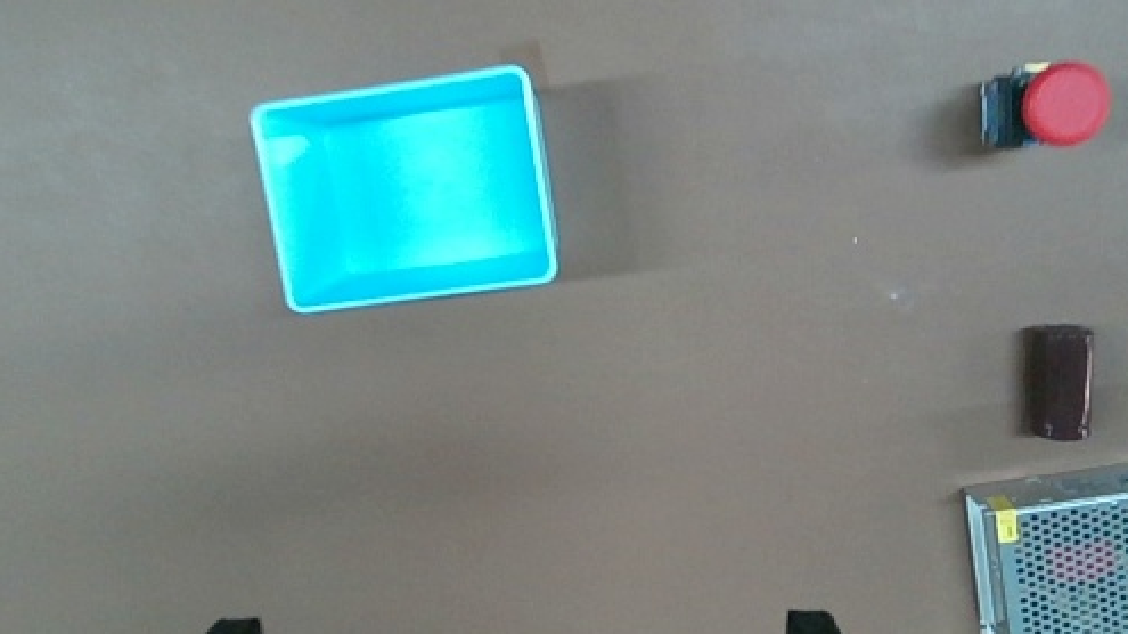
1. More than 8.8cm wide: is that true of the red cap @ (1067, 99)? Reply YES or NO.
NO
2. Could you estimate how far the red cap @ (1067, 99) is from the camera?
41.4cm
